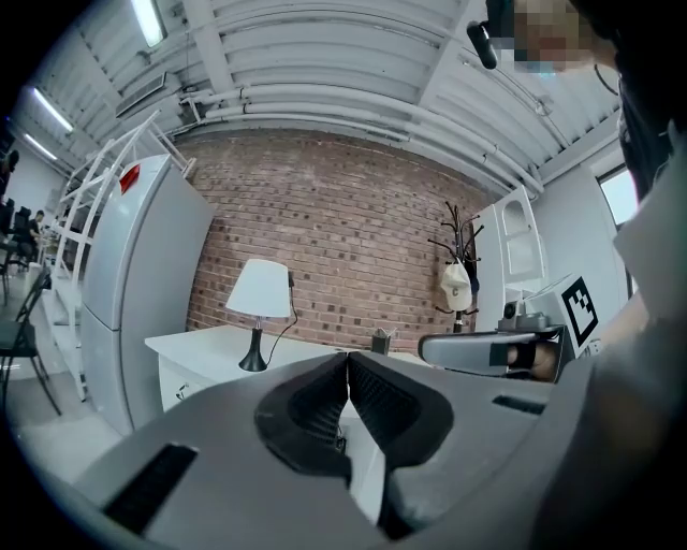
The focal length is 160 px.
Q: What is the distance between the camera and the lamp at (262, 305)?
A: 434 mm
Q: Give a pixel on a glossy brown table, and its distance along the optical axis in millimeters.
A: not in this picture
